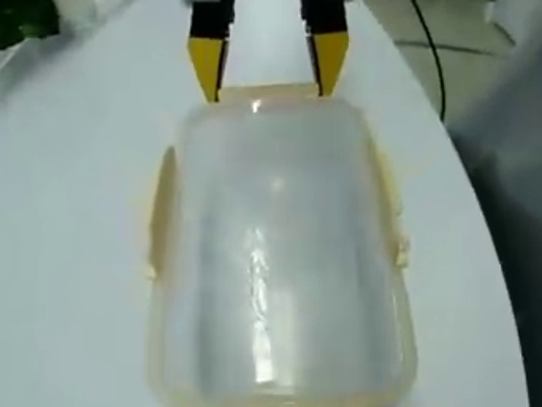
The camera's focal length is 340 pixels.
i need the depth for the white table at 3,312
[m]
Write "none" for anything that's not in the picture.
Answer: 0.215
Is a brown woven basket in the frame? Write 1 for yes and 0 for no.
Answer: 0
